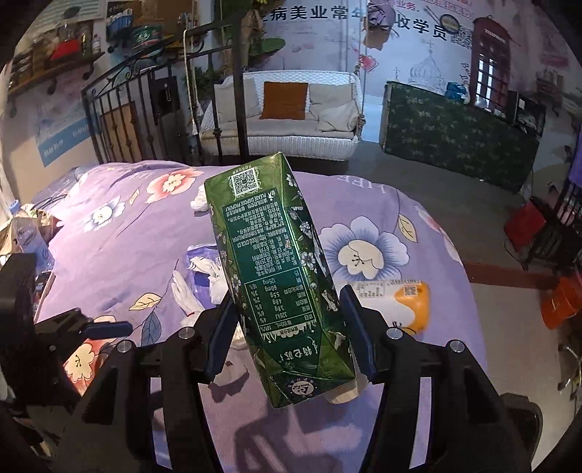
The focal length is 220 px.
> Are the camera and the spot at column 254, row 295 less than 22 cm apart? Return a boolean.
True
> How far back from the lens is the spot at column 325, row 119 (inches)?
53
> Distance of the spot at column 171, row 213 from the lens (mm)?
398
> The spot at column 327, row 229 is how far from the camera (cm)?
35
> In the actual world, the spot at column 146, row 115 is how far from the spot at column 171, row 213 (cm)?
110
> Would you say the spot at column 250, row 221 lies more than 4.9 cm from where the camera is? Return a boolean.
True
